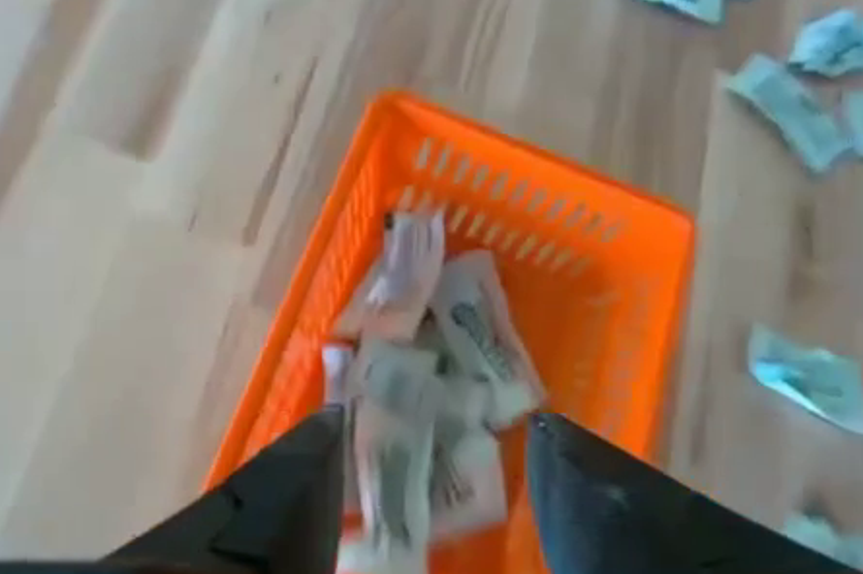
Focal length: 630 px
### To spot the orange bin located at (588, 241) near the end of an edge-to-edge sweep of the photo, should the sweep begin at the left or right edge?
left

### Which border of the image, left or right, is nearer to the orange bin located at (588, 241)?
right

